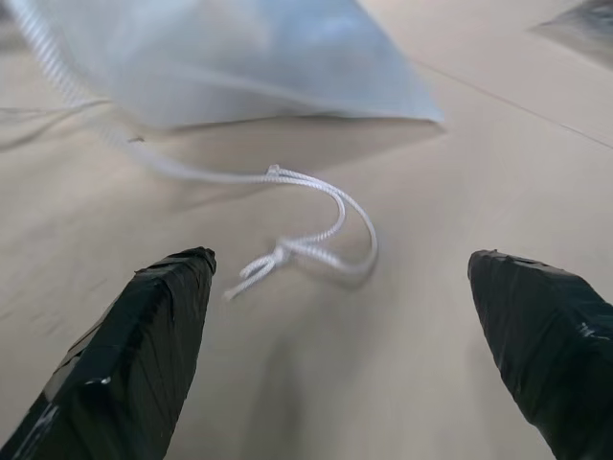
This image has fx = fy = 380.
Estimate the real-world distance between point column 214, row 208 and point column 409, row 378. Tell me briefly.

Somewhere around 10.8 cm.

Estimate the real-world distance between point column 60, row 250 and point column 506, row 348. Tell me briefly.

Somewhere around 16.1 cm.

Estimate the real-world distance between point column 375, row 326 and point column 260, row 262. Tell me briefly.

Somewhere around 5.3 cm.

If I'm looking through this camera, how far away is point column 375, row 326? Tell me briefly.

I'd estimate 14.3 cm.

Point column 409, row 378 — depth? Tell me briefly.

Point column 409, row 378 sits about 12.9 cm away.

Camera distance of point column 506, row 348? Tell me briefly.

That's 8.2 cm.

